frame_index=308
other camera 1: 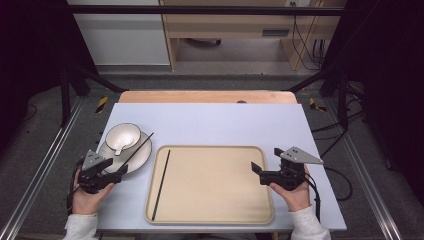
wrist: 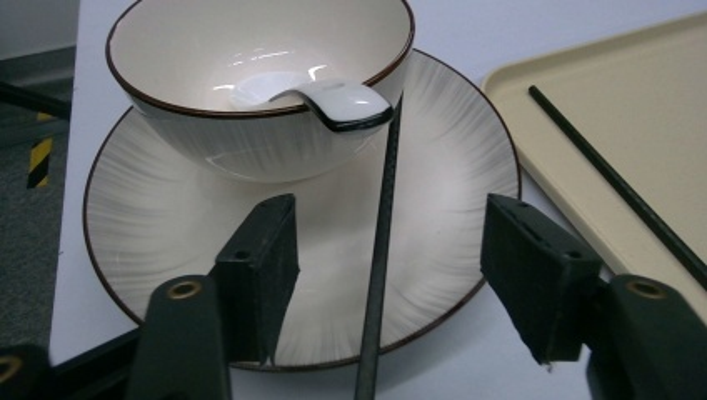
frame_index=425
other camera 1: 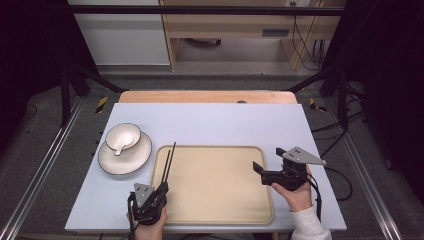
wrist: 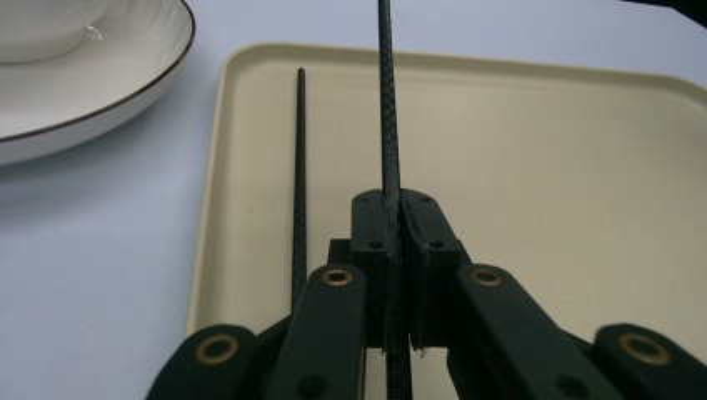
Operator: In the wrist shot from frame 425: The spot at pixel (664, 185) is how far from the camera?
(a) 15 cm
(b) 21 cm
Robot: (b) 21 cm
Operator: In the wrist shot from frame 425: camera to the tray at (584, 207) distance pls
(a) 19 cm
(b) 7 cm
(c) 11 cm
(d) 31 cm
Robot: (a) 19 cm
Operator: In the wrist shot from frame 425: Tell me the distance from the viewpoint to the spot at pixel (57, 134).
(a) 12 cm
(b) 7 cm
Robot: (a) 12 cm
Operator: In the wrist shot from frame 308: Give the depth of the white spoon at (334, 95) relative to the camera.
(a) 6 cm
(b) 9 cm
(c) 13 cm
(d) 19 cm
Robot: (b) 9 cm
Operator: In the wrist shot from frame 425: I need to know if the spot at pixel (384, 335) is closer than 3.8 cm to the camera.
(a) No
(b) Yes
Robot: (a) No
